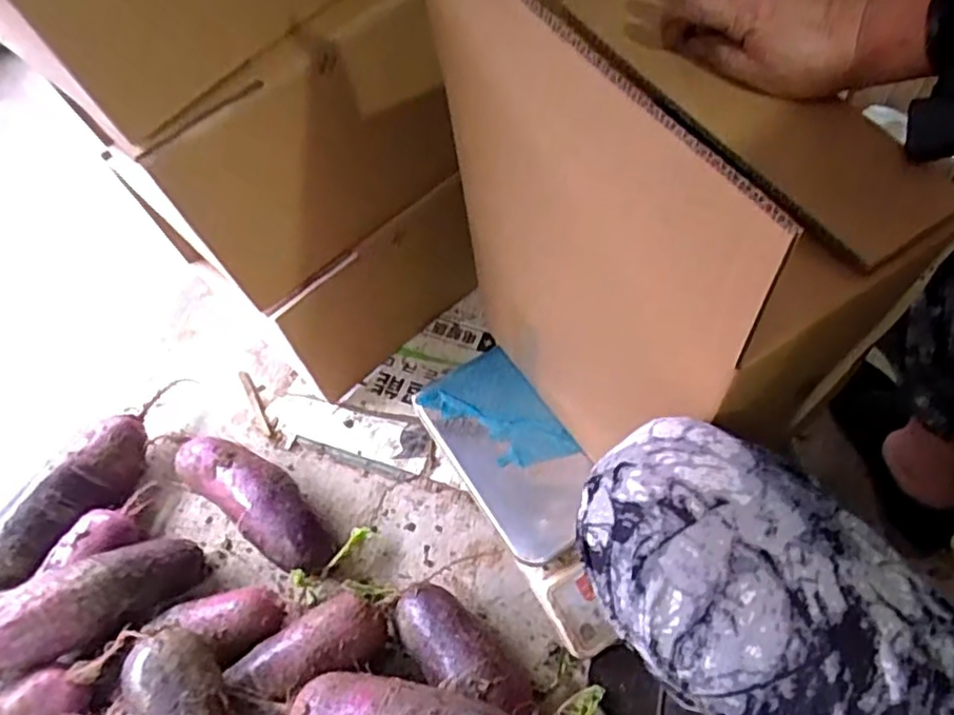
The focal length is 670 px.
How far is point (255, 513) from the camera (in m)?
0.670
